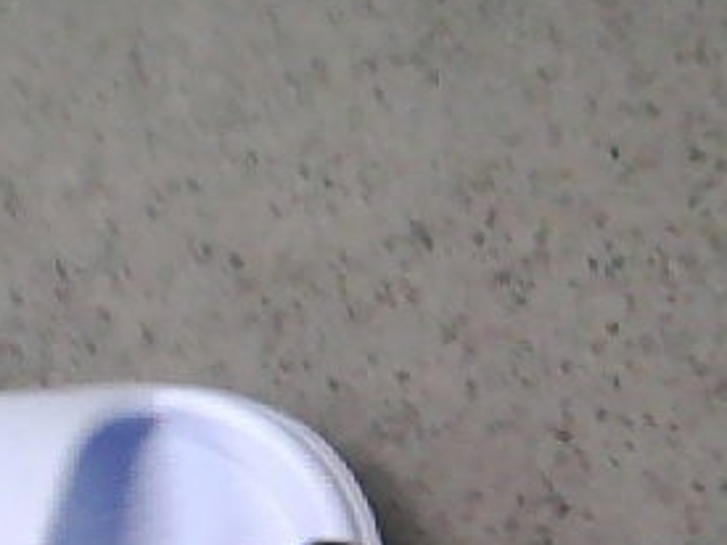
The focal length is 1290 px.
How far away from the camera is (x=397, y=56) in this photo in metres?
0.31

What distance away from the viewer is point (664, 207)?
25.7 centimetres

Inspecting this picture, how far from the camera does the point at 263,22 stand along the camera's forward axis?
34.3 cm

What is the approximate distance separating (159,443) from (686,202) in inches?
4.40

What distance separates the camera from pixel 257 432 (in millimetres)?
216

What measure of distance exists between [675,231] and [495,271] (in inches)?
1.38

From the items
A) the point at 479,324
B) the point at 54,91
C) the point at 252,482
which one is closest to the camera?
the point at 252,482

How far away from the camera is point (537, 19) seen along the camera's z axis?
12.09 inches

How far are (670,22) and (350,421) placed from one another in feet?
0.39

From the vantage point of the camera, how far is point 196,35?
347mm

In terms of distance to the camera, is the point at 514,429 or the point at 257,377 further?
the point at 257,377

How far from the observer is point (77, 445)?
8.45 inches

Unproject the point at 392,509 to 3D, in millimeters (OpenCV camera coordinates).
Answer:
(5, 42, 231)

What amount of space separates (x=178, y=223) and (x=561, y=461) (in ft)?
0.38

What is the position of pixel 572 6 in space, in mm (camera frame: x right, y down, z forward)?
(49, -62, 307)

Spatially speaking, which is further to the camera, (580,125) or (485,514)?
(580,125)

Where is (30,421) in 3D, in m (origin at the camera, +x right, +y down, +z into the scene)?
(-0.057, 0.026, 0.219)

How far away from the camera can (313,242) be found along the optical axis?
0.28 meters

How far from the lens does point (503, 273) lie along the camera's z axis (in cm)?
25.9

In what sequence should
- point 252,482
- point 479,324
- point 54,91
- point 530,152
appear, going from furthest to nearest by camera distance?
point 54,91 > point 530,152 > point 479,324 > point 252,482

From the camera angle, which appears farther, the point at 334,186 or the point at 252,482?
the point at 334,186

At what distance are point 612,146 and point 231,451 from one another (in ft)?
0.35

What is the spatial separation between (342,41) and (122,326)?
95 millimetres
